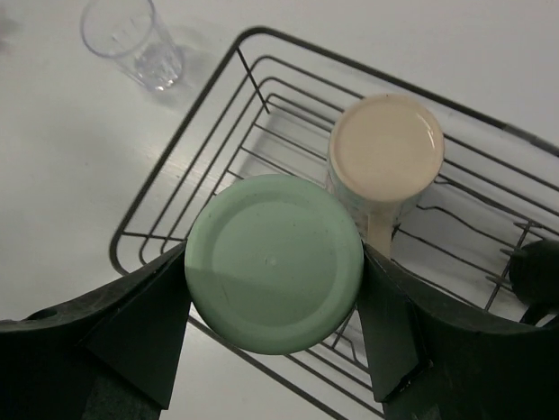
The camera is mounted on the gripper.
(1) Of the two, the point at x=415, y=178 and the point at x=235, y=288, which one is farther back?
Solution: The point at x=415, y=178 is further.
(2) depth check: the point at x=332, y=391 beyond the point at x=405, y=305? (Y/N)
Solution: Y.
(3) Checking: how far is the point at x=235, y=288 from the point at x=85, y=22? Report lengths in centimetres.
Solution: They're about 39.6 cm apart.
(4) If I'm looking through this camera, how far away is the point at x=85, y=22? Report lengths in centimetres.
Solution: Looks like 37.8 cm.
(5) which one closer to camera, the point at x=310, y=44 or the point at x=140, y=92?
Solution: The point at x=310, y=44.
